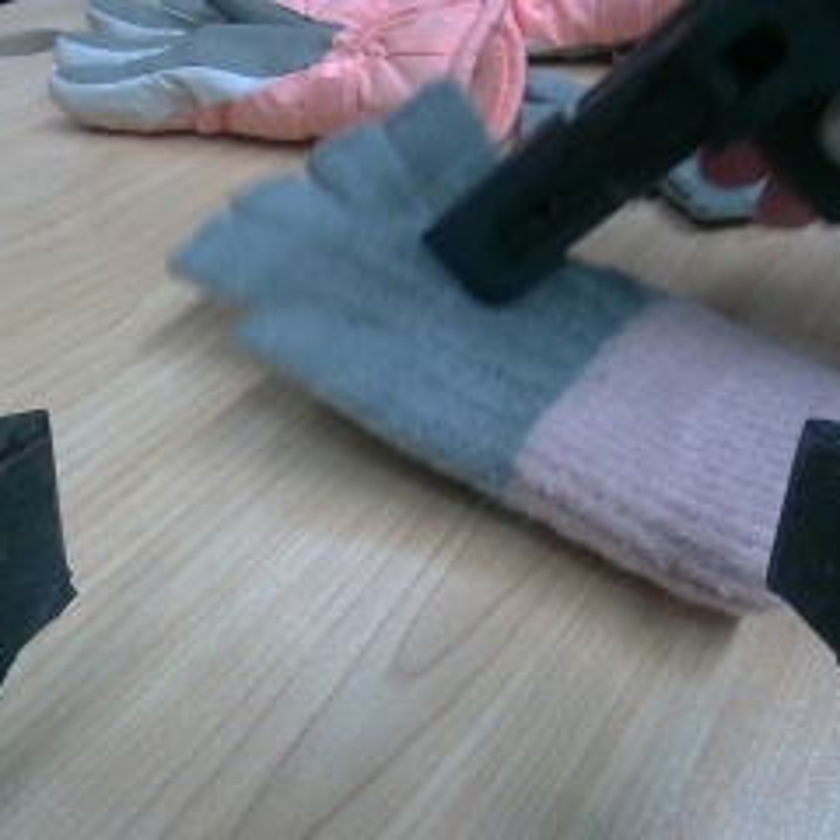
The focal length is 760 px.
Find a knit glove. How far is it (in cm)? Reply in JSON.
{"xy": [292, 68], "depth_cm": 28.2}
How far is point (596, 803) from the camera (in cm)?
11.8
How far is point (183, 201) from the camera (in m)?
0.272
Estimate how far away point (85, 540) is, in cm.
15.9
